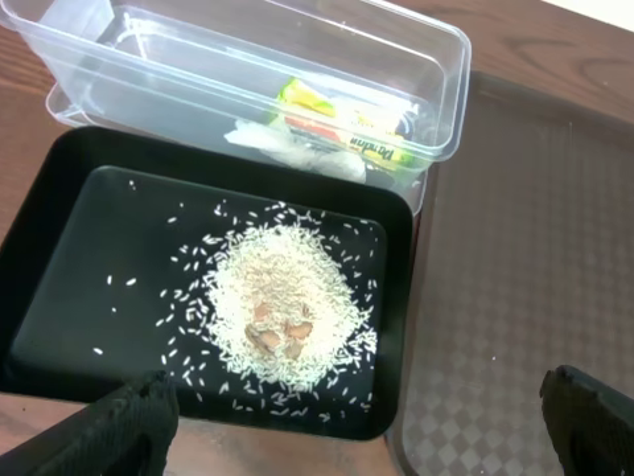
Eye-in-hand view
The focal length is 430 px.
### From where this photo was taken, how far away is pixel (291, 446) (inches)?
It's about 11.8 in away.

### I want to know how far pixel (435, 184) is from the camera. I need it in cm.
About 39.9 cm from the camera.

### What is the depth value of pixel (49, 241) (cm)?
Roughly 32.5 cm.

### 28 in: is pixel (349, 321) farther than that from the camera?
no

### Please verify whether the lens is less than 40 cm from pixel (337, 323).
yes

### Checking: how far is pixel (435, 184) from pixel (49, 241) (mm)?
That's roughly 317 mm.

